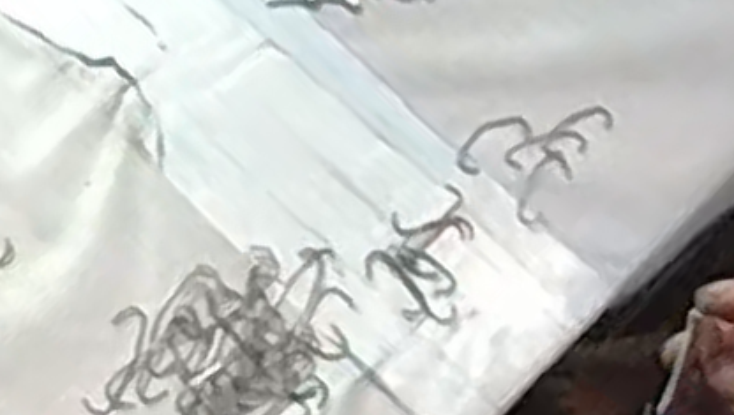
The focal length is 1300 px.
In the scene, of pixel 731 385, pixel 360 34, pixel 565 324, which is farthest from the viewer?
pixel 360 34

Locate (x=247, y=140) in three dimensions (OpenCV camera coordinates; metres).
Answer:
(-0.053, -0.030, 0.582)

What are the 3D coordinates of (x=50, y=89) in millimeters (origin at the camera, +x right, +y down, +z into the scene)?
(-146, -55, 591)

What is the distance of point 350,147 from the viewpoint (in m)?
0.584

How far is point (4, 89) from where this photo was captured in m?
0.590

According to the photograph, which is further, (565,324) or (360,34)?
(360,34)

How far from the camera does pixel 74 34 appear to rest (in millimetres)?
601

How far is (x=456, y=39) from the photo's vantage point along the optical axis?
0.612 meters

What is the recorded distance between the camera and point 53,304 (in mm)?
545

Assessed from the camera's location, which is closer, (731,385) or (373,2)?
(731,385)

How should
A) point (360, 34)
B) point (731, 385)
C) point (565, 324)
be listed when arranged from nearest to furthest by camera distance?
1. point (731, 385)
2. point (565, 324)
3. point (360, 34)

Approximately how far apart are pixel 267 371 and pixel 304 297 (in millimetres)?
36

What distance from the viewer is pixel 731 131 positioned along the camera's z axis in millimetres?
600

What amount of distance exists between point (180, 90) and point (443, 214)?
13.2 cm

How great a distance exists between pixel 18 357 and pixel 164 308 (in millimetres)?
64

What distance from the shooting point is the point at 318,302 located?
55.3 centimetres

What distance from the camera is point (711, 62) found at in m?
0.620

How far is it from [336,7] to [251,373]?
18.2cm

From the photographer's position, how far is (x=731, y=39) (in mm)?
627

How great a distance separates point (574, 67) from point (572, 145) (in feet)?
0.131

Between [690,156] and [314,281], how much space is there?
177 mm

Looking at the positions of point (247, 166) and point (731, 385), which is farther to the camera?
point (247, 166)

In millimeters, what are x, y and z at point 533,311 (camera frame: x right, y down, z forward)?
(69, 43, 552)
